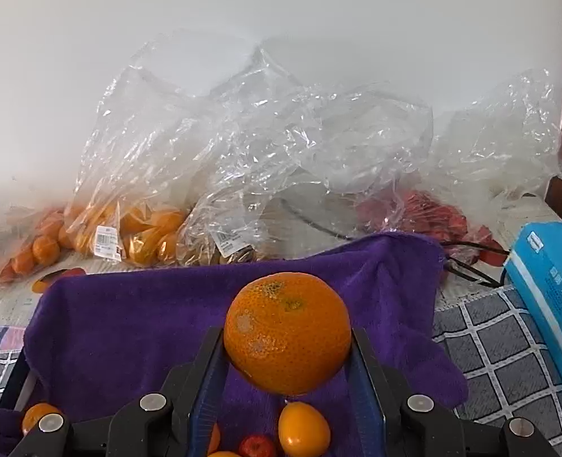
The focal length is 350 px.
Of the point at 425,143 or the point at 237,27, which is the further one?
the point at 237,27

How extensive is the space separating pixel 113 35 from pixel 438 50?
0.387m

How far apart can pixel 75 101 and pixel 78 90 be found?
0.052 ft

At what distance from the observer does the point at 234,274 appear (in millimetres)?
300

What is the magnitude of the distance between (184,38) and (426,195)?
32.1cm

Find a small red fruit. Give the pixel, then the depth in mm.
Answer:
(257, 451), 179 mm

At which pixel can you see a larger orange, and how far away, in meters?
[287,332], 0.097 meters

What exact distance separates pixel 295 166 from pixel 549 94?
0.979 feet

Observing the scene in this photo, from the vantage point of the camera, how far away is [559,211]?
41.6cm

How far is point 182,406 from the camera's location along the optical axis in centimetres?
7.3

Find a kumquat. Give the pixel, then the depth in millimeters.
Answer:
[304, 431], 179 millimeters

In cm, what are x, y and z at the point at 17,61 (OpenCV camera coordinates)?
(-36.5, -23.8, 33.8)

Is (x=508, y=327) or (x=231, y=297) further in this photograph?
(x=231, y=297)

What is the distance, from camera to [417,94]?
0.376 m

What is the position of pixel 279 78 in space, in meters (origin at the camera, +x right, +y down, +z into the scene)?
(-0.002, -0.158, 0.344)

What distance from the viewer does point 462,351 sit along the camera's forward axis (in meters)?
0.234

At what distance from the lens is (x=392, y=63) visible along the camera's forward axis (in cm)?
35.8

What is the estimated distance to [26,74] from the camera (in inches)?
13.83

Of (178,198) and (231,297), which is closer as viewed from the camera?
(231,297)

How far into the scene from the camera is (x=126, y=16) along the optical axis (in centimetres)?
32.5
